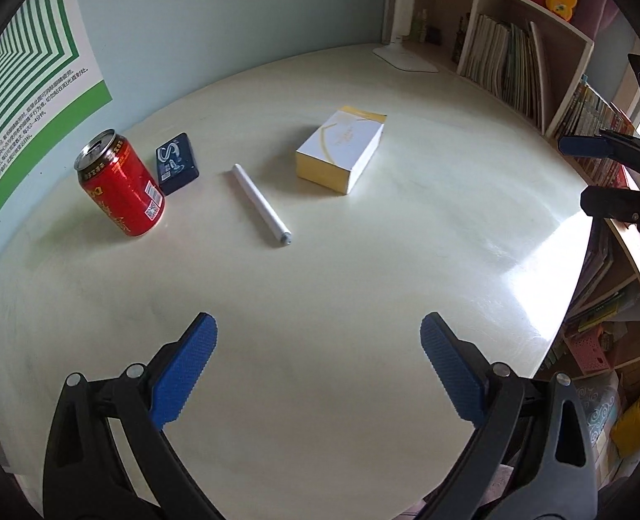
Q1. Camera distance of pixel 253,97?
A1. 35.8 cm.

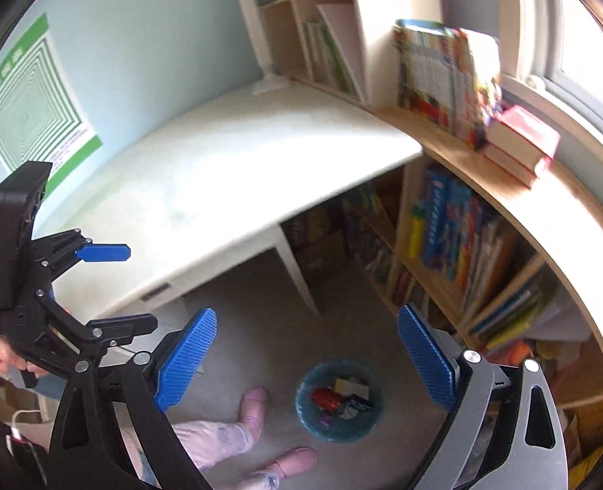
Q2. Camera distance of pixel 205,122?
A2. 55.0 cm.

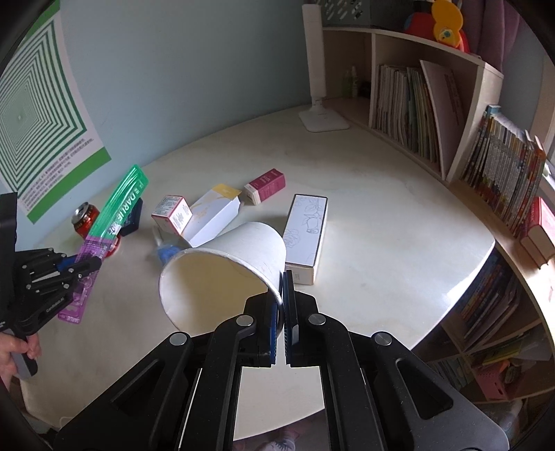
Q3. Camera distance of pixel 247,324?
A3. 7.5 cm.

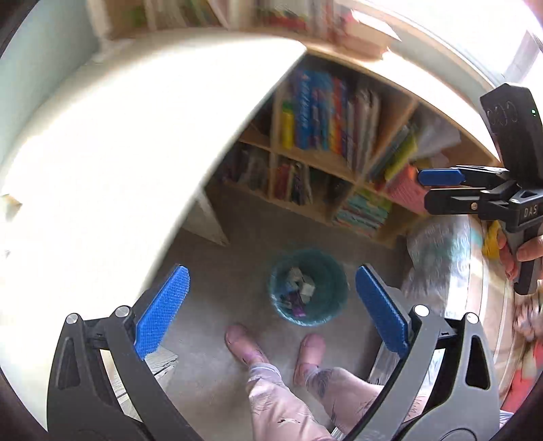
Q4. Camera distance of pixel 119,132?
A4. 18.2 cm.

